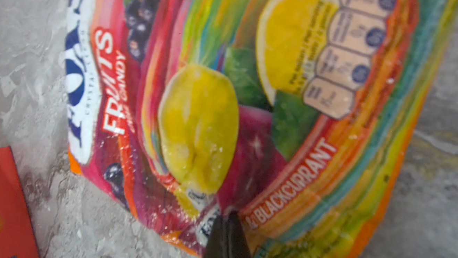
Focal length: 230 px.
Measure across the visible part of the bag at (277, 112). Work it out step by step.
True span: about 13.2 cm
Edges: (68, 99), (416, 121)
Apparent span = sqrt((416 - 68)^2 + (121 - 99)^2) = 349 px
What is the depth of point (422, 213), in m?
0.073
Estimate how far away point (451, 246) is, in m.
0.069
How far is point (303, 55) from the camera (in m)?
0.066
